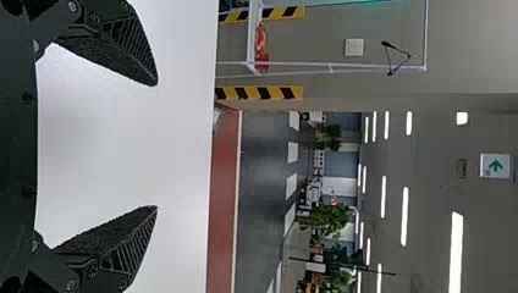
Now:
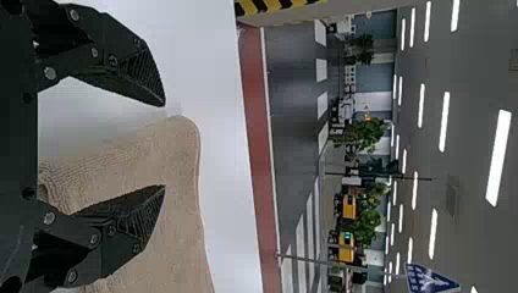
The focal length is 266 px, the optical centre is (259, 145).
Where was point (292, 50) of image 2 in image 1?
[267, 132]
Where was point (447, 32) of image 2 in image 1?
[403, 135]
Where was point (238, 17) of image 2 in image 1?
[219, 100]
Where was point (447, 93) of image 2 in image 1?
[406, 188]
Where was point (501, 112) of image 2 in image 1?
[454, 215]
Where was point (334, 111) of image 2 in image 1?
[302, 193]
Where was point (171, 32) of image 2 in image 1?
[140, 149]
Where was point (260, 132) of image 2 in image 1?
[226, 210]
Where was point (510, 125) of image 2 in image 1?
[463, 228]
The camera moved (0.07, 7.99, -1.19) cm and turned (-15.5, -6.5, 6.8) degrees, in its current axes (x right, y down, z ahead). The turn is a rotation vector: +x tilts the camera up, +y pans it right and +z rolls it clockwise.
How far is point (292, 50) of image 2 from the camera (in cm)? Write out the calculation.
Same point in image 1: (267, 132)
Lens distortion: small
Without the rotation = (267, 132) rotated by (15.5, 6.5, -6.8) degrees = (293, 54)
Disparity in y = 54 - 50 = 4 px, too small to triangulate
Depth ≈ 434.8 cm
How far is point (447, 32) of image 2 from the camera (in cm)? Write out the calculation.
Same point in image 1: (403, 135)
Lens distortion: small
Without the rotation = (403, 135) rotated by (15.5, 6.5, -6.8) degrees = (448, 35)
Disparity in y = 35 - 32 = 3 px, too small to triangulate
Depth ≈ 557.9 cm
